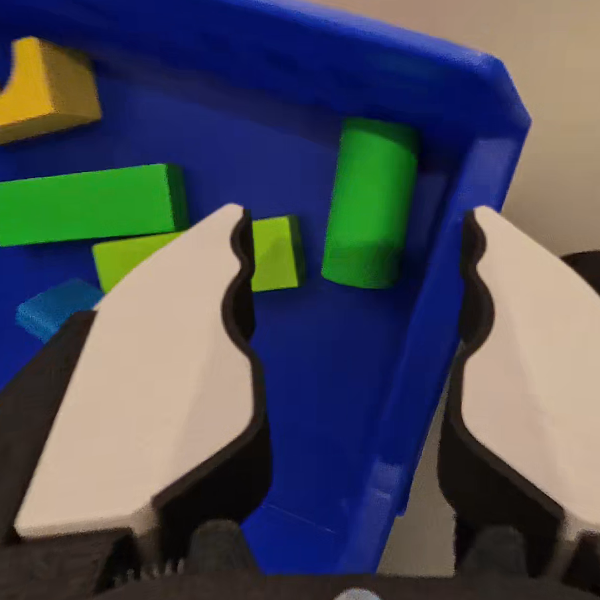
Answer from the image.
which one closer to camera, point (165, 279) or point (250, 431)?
Point (250, 431)

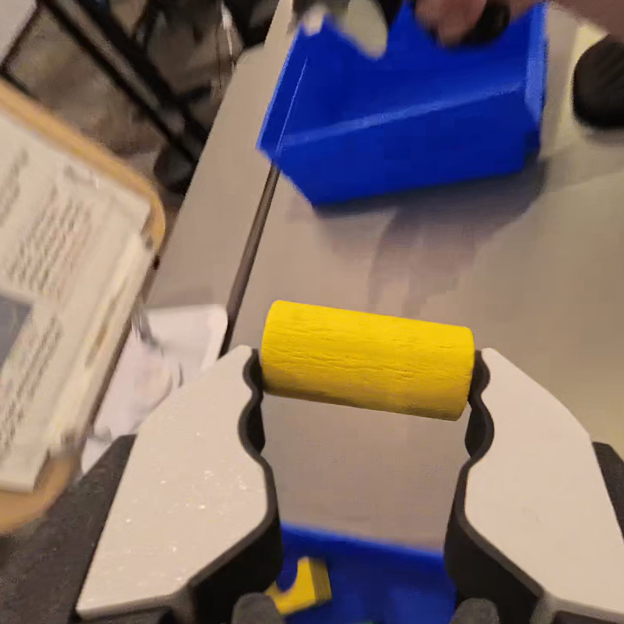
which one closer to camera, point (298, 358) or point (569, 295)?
Point (298, 358)

